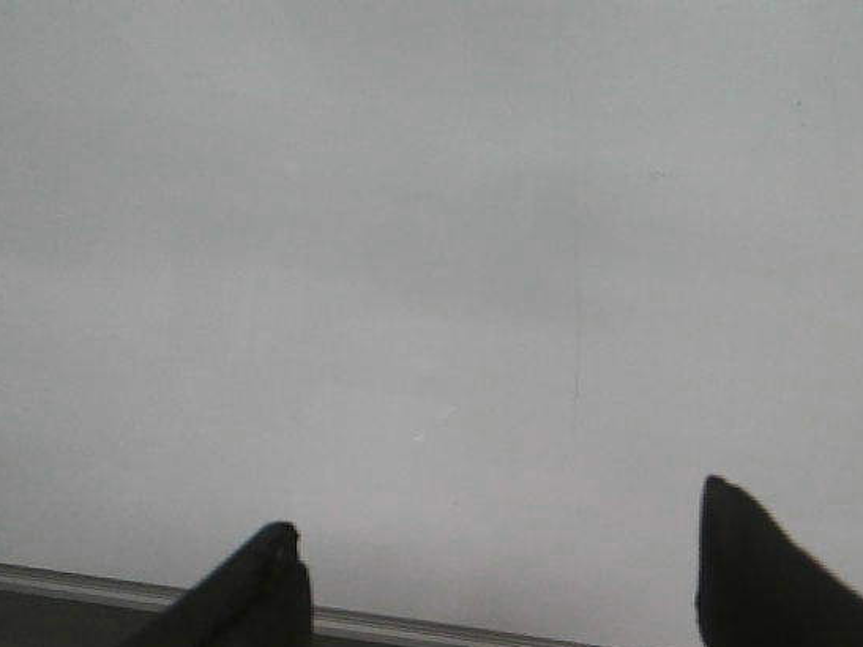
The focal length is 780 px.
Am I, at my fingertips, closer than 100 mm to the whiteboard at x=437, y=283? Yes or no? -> No.
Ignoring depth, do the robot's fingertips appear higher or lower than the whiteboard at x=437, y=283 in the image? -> Lower.
